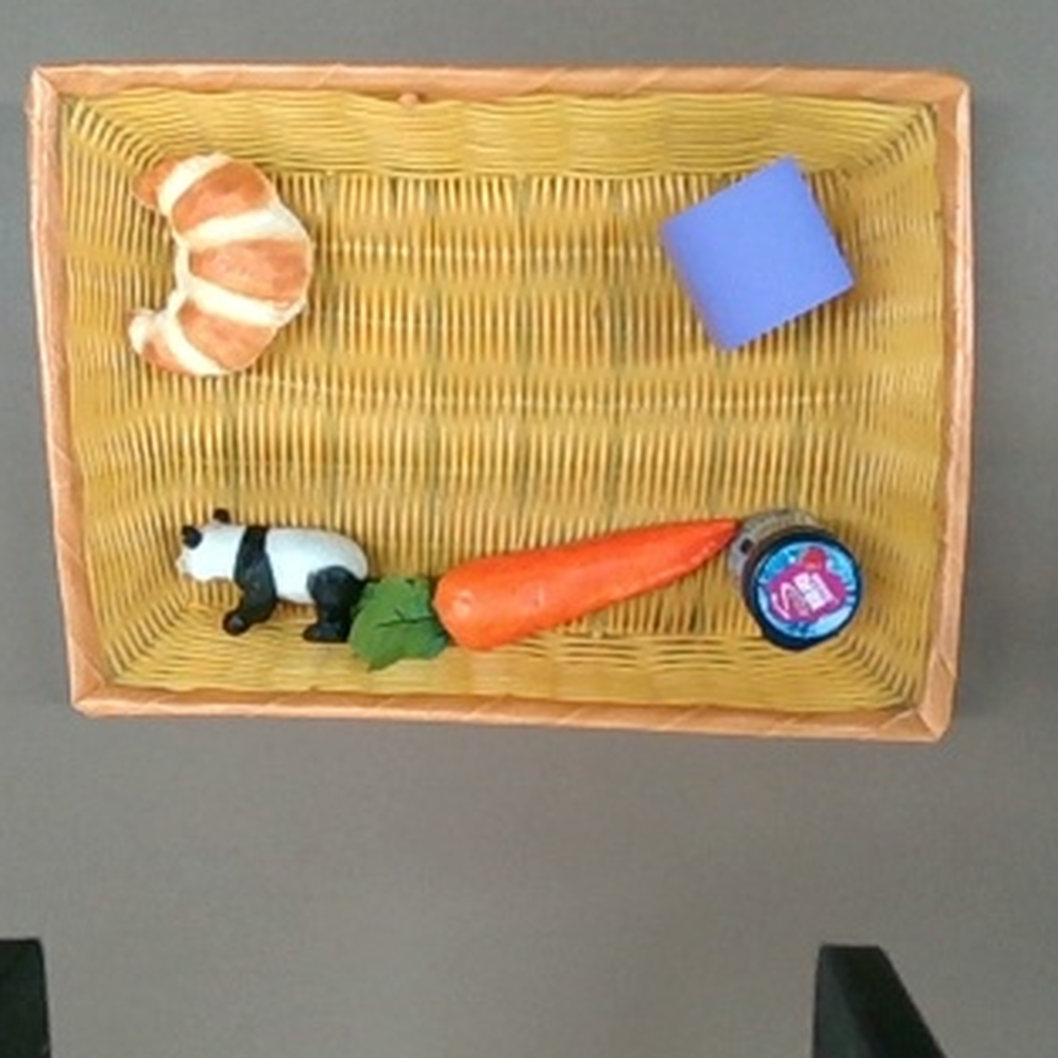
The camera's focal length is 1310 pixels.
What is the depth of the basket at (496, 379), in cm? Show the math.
True size ≈ 40.0 cm
Edge pixels: (46, 397), (969, 403)
Apparent size = sqrt((969 - 46)^2 + (403 - 397)^2) = 923 px
Depth = focal length * true size / apparent size = 1310 * 40.0 / 923 = 56.8 cm
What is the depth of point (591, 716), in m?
0.58
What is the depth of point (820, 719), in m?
0.58
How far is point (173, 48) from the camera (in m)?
0.60
